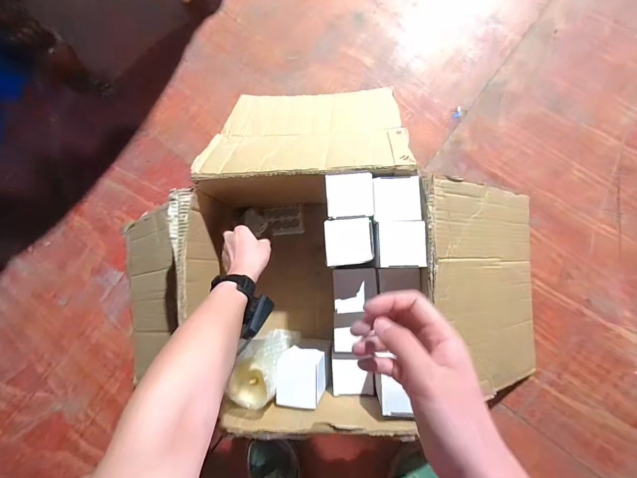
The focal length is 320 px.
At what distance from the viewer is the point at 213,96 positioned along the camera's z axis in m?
0.803

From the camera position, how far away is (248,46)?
0.802 meters

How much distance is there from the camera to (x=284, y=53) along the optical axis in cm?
79.8

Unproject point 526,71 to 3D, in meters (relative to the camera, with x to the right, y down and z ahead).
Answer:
(0.486, -0.391, 0.745)

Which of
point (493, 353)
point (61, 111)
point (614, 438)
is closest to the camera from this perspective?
point (493, 353)

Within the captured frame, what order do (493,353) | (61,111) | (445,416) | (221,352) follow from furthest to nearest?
1. (61,111)
2. (493,353)
3. (221,352)
4. (445,416)

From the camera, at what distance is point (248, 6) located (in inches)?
32.11

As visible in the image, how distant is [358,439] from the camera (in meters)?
0.724

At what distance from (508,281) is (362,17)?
71.2cm

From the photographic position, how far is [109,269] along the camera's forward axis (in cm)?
78.4

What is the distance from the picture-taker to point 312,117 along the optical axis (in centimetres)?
69.6

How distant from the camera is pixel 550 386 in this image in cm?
68.0

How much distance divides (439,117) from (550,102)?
259mm

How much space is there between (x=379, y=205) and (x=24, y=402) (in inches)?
37.89

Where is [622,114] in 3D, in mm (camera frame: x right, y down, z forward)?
(681, -278, 715)

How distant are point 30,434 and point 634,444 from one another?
1358mm

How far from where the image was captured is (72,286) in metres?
0.784

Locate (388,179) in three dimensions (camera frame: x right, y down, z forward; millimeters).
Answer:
(113, -96, 513)

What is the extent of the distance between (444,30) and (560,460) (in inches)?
38.78

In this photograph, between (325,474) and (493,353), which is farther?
(325,474)

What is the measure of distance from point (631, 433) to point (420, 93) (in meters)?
0.859

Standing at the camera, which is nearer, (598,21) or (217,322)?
(217,322)
